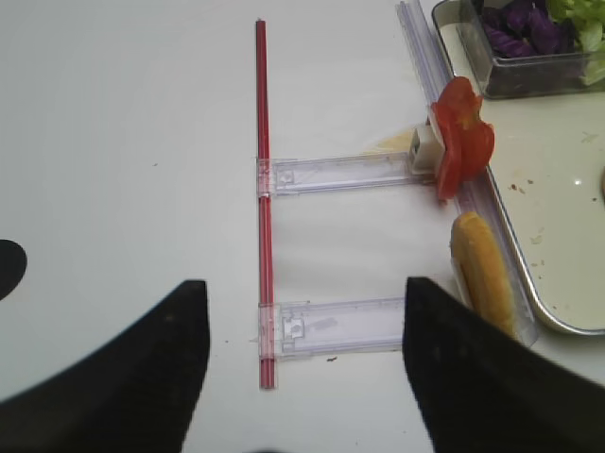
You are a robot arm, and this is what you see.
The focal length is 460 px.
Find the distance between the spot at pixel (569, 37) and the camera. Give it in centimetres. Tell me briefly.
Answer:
Close to 41.4 cm.
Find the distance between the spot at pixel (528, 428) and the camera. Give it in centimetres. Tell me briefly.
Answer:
Close to 6.2 cm.
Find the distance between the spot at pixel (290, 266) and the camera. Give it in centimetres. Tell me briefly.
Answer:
Close to 35.2 cm.
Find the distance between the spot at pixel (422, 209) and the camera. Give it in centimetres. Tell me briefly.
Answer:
Close to 37.4 cm.
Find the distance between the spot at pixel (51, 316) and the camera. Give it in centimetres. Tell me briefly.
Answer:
Close to 33.9 cm.
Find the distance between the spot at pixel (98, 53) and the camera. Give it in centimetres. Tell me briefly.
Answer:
Close to 49.4 cm.
